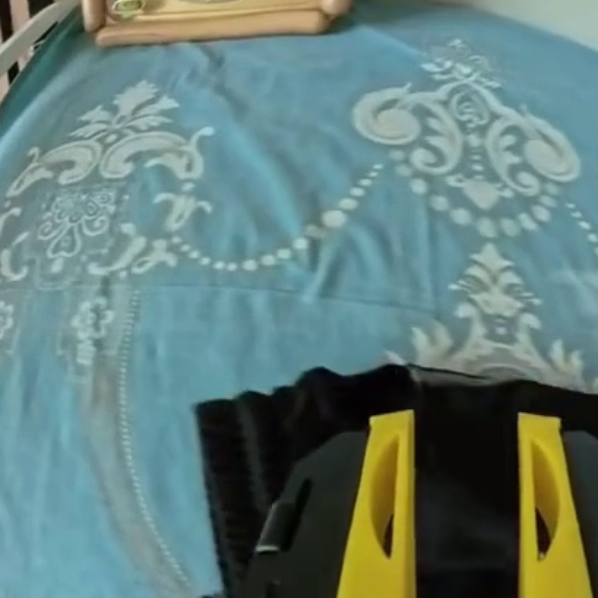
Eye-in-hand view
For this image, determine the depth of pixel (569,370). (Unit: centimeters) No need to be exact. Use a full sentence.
Pixel (569,370) is at a depth of 30 centimeters.

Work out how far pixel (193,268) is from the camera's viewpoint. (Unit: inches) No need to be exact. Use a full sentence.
From the lens, pixel (193,268) is about 15 inches away.

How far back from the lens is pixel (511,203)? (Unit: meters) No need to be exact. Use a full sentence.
The distance between the lens and pixel (511,203) is 0.39 meters.

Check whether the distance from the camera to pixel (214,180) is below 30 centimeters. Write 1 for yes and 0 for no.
0

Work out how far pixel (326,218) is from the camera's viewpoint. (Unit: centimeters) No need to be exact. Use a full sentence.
The z-distance from the camera to pixel (326,218) is 39 centimeters.

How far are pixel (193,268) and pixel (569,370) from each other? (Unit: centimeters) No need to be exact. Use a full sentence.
distance from pixel (193,268) to pixel (569,370) is roughly 34 centimeters

